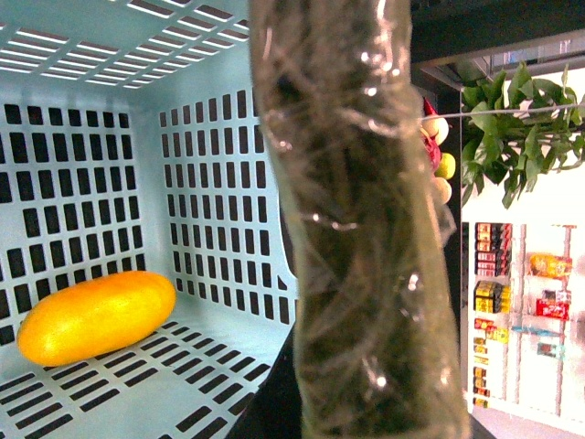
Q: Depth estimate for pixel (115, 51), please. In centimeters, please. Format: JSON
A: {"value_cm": 23.8}
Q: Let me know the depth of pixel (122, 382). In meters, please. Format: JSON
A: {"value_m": 0.251}
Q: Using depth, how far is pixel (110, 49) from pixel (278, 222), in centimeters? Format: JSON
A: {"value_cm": 16.3}
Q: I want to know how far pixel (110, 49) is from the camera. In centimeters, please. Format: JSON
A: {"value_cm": 23.6}
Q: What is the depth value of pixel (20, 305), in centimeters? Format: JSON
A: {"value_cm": 26.8}
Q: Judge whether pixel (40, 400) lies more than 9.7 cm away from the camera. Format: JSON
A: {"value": true}
